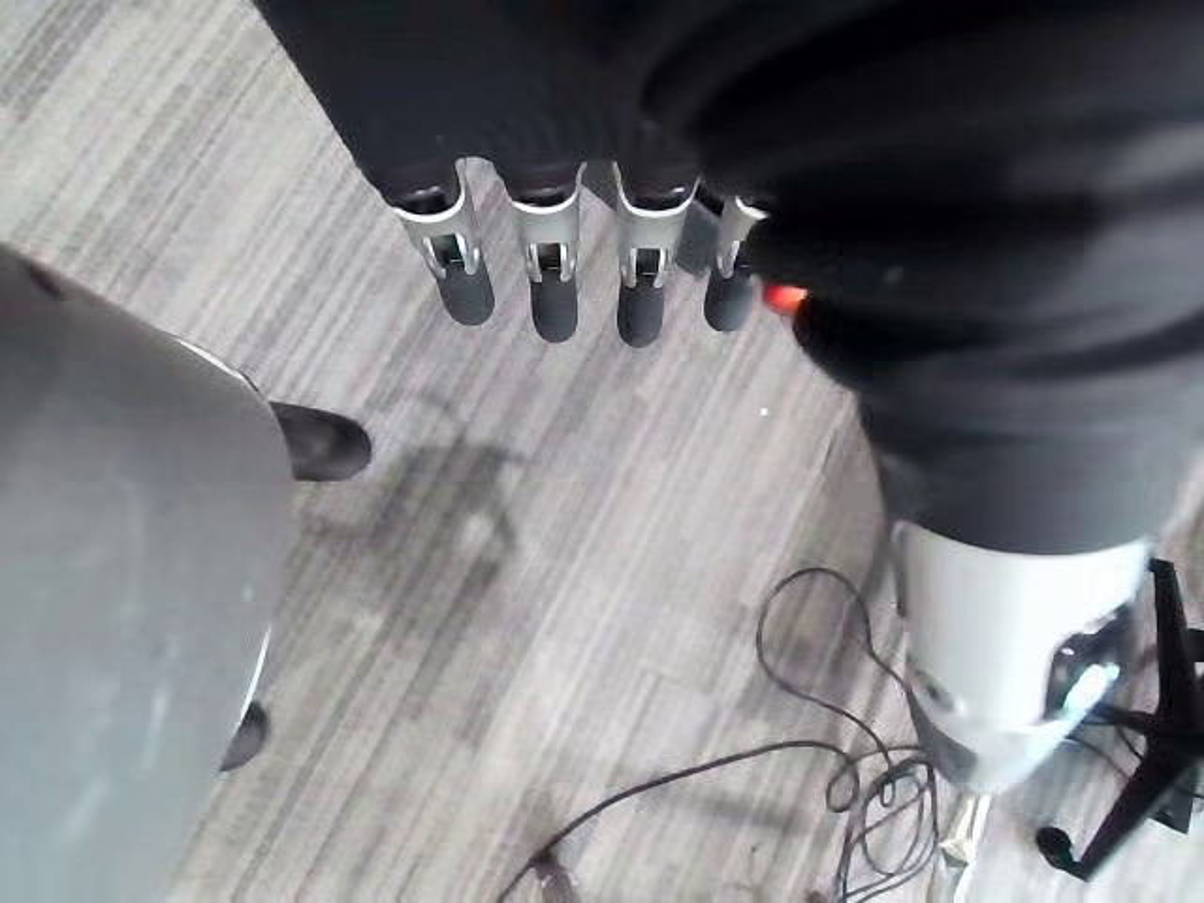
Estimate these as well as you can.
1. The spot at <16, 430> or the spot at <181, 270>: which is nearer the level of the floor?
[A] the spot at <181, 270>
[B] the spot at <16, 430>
A
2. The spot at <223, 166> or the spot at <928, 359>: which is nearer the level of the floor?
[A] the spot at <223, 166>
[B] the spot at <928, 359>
A
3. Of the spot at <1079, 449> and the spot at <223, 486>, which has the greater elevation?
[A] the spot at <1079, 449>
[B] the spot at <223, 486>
A
